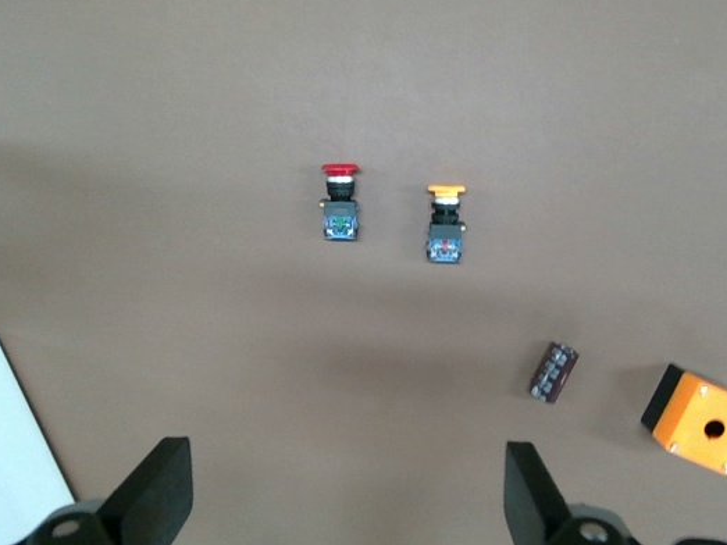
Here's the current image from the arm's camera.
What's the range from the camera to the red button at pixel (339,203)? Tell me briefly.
Looks like 0.554 meters.
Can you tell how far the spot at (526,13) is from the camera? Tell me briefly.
About 0.532 meters from the camera.
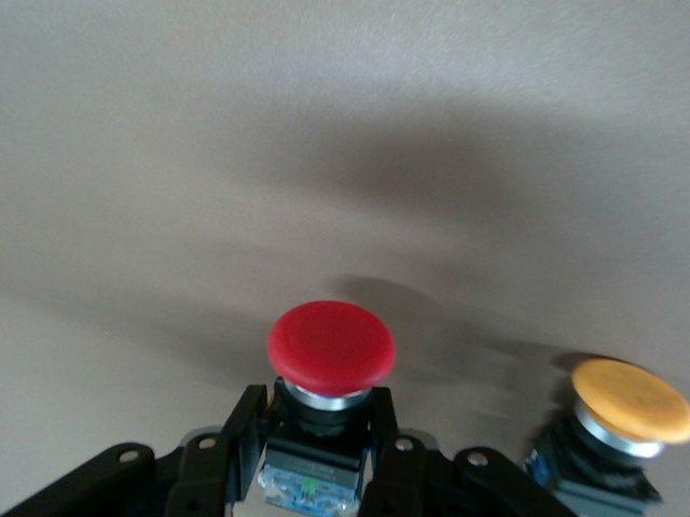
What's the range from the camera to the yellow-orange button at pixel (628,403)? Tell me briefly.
Looks like 0.147 meters.
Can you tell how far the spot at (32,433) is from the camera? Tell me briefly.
About 0.270 meters from the camera.
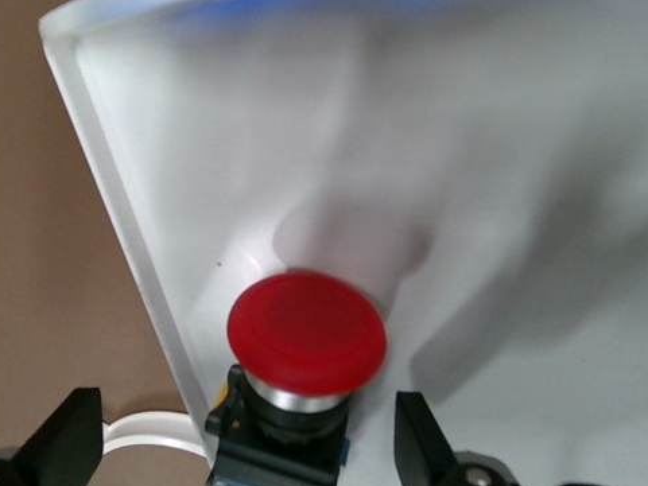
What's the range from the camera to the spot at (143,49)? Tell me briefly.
Looks like 0.131 meters.
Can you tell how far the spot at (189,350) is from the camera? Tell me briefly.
About 0.178 meters from the camera.
